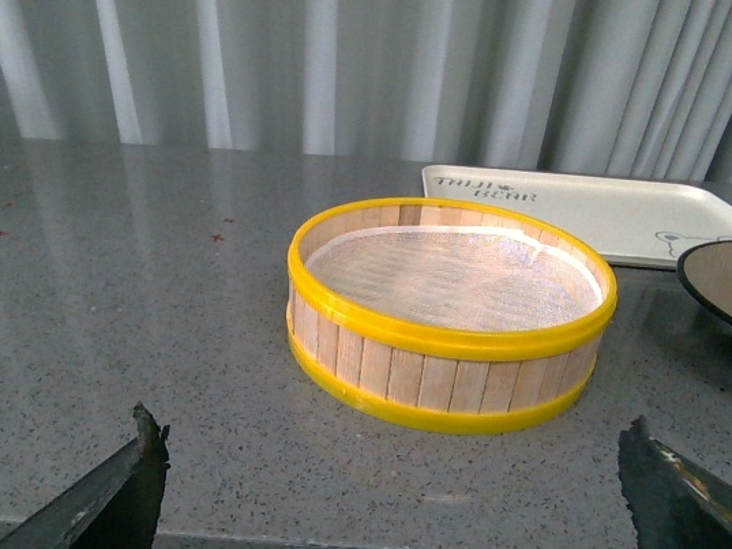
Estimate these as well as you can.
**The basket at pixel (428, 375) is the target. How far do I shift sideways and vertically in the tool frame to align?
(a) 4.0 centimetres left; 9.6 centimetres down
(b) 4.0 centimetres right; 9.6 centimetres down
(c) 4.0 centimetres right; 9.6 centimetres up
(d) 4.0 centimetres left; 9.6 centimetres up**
b

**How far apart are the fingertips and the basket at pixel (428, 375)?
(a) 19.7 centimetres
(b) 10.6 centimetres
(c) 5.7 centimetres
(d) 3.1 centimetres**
a

